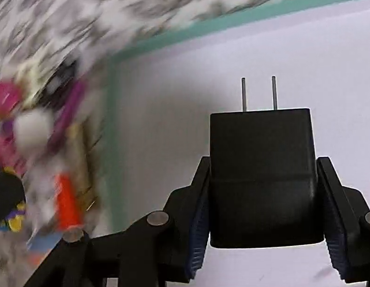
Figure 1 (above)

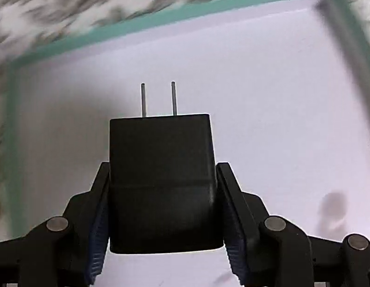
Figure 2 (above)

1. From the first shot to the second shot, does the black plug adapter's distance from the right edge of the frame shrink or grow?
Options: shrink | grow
grow
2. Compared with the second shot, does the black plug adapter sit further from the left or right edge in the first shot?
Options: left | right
left
